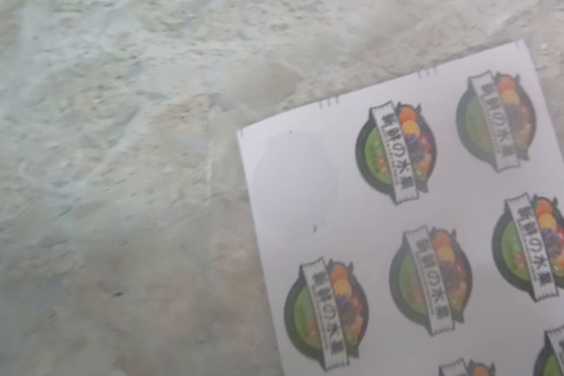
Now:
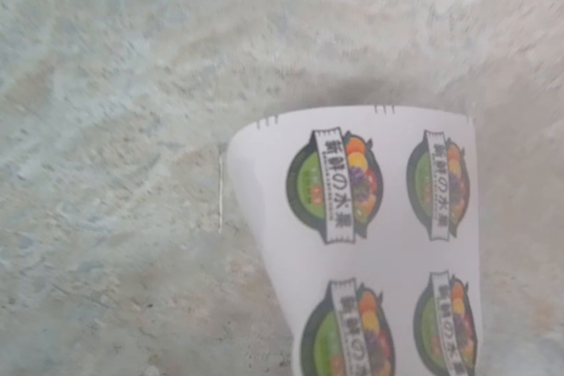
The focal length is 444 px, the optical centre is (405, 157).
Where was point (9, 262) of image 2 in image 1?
out of view
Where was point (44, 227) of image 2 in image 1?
[4, 191]
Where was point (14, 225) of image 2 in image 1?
out of view
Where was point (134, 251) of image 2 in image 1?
[104, 225]
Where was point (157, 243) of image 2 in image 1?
[131, 216]
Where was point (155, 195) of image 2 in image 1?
[131, 156]
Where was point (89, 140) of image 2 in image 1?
[60, 87]
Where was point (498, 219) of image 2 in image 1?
out of view
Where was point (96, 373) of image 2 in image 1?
[53, 373]
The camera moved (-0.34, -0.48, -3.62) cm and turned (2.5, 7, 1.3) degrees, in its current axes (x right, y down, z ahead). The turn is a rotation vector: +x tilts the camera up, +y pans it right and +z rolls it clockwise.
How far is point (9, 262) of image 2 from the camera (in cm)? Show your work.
Same point in image 1: out of view, so can't triangulate
Depth ≈ 12.8 cm
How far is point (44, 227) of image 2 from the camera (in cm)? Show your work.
Same point in image 1: (4, 191)
Lens distortion: small, but non-square pixels can throw off triangulation
Depth ≈ 13.1 cm
